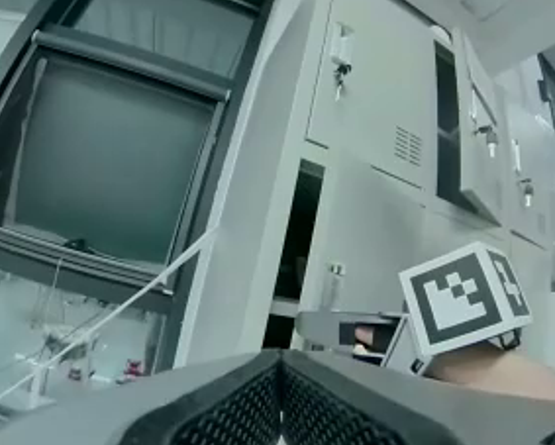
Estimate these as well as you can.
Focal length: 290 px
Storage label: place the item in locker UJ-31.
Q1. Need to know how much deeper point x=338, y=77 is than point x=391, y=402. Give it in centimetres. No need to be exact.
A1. 39 cm

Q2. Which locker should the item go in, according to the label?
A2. The item should go in locker UJ-31.

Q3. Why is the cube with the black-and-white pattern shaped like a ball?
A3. It isn't a ball; it's box-shaped.

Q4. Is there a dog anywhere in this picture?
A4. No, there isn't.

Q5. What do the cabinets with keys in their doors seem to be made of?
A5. They seem to be made of painted metal.

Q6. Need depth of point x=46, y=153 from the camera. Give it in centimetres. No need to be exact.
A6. 100 cm

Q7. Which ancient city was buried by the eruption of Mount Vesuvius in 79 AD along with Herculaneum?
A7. Pompeii was buried by that eruption.

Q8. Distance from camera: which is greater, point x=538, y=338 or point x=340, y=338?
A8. point x=538, y=338

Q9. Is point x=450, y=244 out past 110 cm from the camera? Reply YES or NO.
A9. NO

